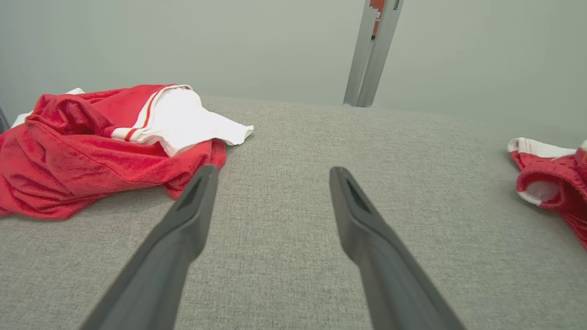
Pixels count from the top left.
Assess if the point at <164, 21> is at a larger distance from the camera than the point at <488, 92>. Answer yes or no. no
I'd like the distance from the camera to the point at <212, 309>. It's roughly 163mm from the lens.
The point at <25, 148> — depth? It's about 185mm away.
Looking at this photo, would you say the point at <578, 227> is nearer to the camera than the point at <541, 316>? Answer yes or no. no
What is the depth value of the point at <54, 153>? 175mm or so.
